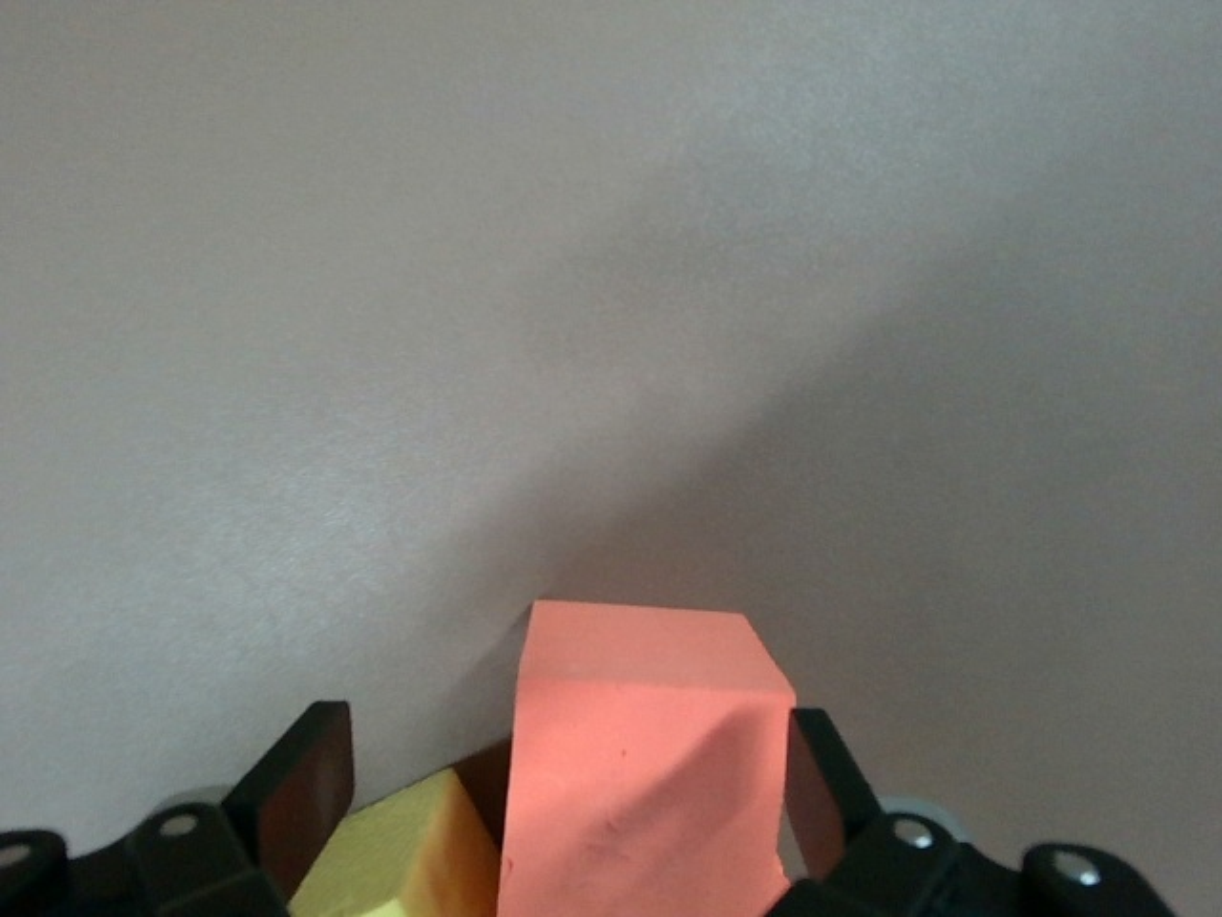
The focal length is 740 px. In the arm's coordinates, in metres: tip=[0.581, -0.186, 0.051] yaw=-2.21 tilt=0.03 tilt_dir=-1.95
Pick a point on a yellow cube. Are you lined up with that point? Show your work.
Yellow cube: pixel (390, 858)
Spot straight below the gripper: (570, 746)
Gap right in the picture: about -0.046 m
Gap up in the picture: about -0.038 m
Picture right, in the arm's axes = (cos(yaw), sin(yaw)) = (cos(-2.21), sin(-2.21)) = (-0.597, -0.803)
Picture up, in the arm's axes = (-sin(yaw), cos(yaw)) = (0.803, -0.597)
Move = gap right * picture right + gap up * picture up = -0.046 * (-0.597, -0.803) + (-0.038) * (0.803, -0.597) = (-0.003, 0.060) m
Target = tip + move = (0.581, -0.186) + (-0.003, 0.060) = (0.578, -0.126) m
Distance to move = sqrt((-0.003)^2 + 0.060^2) = 0.060 m
Lined up (within 0.02 m)? 0.060 >= 0.02, so no
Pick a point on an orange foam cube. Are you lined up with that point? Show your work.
Orange foam cube: pixel (640, 763)
Spot straight below the gripper: (570, 746)
Gap right in the picture: about 0.016 m
Gap up in the picture: about -0.003 m
Picture right, in the arm's axes = (cos(yaw), sin(yaw)) = (cos(-2.21), sin(-2.21)) = (-0.597, -0.803)
Picture up, in the arm's axes = (-sin(yaw), cos(yaw)) = (0.803, -0.597)
Move = gap right * picture right + gap up * picture up = 0.016 * (-0.597, -0.803) + (-0.003) * (0.803, -0.597) = (-0.012, -0.011) m
Target = tip + move = (0.581, -0.186) + (-0.012, -0.011) = (0.569, -0.197) m
Distance to move = sqrt((-0.012)^2 + (-0.011)^2) = 0.016 m
Lined up (within 0.02 m)? 0.016 < 0.02, so yes
